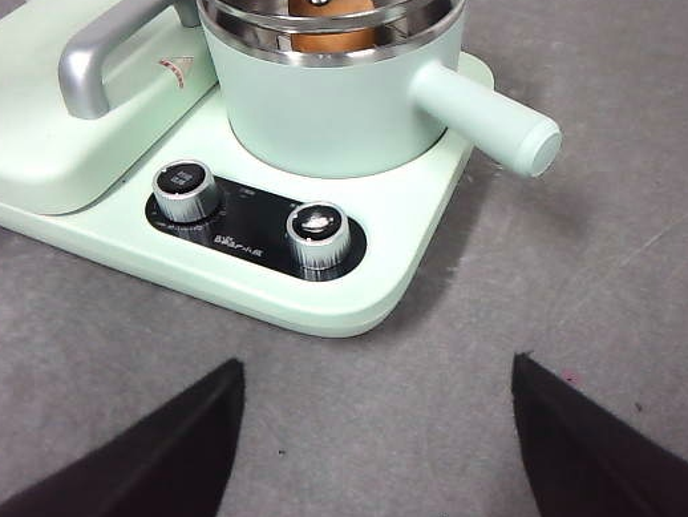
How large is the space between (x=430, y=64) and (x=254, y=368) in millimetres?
198

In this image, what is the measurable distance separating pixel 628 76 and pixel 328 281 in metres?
0.36

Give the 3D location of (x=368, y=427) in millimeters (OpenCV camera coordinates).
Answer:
(13, 90, 324)

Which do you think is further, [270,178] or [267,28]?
[270,178]

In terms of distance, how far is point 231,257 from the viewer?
1.085ft

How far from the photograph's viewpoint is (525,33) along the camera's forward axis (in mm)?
558

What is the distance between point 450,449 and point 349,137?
17.9 cm

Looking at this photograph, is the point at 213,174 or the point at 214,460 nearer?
the point at 214,460

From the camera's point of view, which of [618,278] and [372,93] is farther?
[618,278]

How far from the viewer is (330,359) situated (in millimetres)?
351

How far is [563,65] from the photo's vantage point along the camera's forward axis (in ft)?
1.71

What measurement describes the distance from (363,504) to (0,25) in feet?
1.35

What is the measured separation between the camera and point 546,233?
40.1cm

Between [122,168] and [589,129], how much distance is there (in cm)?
34.6

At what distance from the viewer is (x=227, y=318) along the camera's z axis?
0.37m

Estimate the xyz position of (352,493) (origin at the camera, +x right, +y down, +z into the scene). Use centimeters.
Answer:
(0.5, 11.7, 30.4)

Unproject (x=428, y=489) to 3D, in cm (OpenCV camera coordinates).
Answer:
(4.2, 11.5, 30.2)

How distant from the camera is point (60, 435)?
0.33 meters

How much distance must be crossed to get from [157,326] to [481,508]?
21.2cm

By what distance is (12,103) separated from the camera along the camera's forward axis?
375mm

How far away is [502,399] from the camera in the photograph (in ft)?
1.08

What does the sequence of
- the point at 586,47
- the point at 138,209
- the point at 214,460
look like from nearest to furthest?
the point at 214,460 → the point at 138,209 → the point at 586,47

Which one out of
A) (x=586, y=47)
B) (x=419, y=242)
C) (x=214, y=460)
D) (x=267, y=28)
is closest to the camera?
(x=214, y=460)
